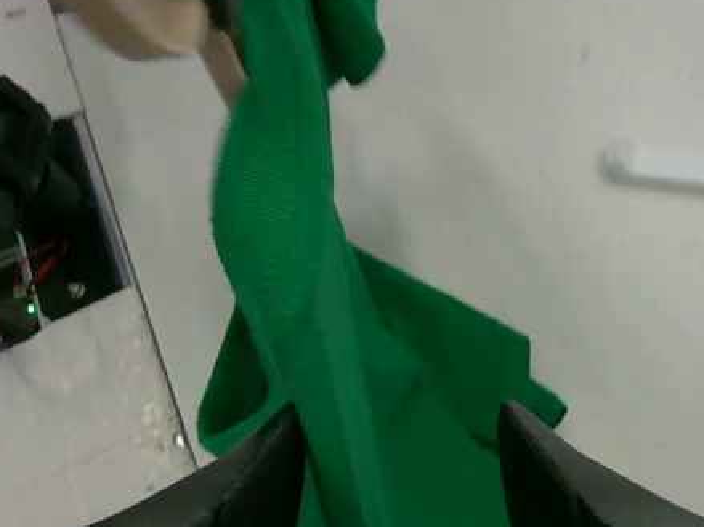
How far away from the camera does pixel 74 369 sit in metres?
0.546

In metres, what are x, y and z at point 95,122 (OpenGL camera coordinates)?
(-0.249, 0.136, -0.653)

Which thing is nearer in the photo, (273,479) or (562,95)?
(273,479)

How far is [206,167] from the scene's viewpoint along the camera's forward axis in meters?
0.612

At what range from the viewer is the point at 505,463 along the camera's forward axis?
127 mm

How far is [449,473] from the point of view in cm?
44.6

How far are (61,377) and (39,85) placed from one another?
0.308 metres

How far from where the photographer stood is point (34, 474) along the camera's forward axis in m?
0.515

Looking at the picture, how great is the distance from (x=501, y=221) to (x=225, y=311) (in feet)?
0.819

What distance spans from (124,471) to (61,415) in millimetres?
76

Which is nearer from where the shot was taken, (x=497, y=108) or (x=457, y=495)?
(x=457, y=495)

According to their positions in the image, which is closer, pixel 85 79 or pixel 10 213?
pixel 10 213

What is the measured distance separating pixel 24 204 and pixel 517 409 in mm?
488

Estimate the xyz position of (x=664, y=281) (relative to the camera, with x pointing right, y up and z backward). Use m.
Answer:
(0.258, -0.014, -0.498)

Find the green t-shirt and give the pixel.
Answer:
(318,359)

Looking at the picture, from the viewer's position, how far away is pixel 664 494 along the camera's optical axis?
43.6cm

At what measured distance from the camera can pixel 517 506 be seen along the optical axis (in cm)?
11.3

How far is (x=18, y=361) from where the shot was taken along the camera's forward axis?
21.97 inches
